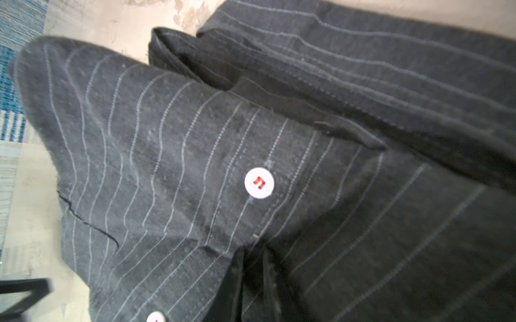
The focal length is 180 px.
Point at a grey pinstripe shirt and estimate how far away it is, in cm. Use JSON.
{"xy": [366, 103], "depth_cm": 9.3}
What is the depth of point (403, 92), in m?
0.084
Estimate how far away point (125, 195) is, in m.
0.120
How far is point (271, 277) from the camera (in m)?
0.073
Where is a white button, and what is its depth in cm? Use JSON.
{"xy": [258, 181], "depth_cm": 9.4}
